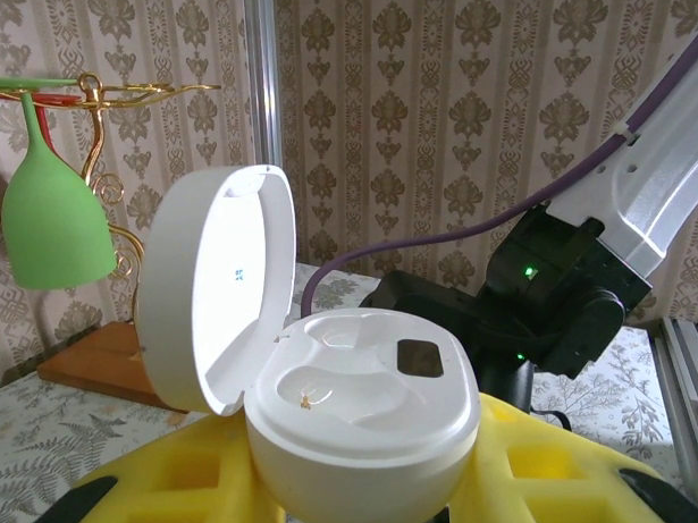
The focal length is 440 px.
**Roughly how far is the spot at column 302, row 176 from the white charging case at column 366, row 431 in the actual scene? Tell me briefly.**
roughly 86.5 centimetres

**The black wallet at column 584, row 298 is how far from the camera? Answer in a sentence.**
I don't see the black wallet anywhere in the frame.

